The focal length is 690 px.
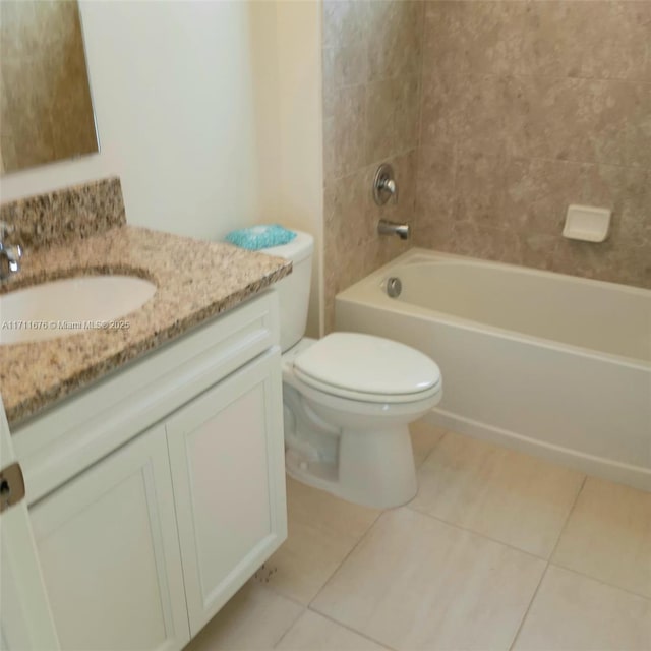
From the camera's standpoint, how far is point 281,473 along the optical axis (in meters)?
1.73

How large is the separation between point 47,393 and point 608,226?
2183 mm

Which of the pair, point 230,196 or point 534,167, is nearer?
point 230,196

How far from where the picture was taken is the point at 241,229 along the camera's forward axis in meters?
2.19

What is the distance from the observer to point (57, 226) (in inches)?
63.8

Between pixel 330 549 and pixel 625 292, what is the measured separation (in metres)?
1.49

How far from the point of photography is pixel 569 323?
273cm

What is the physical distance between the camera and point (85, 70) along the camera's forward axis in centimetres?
161

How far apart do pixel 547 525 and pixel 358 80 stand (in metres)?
1.56

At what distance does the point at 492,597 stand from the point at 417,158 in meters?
1.78

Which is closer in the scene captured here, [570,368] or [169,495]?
[169,495]

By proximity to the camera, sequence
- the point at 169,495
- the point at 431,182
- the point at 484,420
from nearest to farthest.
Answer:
the point at 169,495, the point at 484,420, the point at 431,182

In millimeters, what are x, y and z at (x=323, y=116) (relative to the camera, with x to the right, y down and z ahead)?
(-5, -668, 2191)

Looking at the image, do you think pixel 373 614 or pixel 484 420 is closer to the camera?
pixel 373 614

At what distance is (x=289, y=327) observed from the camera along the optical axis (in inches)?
86.0

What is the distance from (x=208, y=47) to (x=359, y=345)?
3.23ft

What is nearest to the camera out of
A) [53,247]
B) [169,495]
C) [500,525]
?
[169,495]

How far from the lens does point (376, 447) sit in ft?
6.98

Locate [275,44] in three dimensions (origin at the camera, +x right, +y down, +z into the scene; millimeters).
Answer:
(-159, -886, 2160)

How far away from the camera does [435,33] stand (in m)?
2.67

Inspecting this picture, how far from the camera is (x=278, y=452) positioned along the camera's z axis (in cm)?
169

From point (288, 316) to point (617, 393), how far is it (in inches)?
42.1

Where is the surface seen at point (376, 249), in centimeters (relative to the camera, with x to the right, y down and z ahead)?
(20, -30, 270)
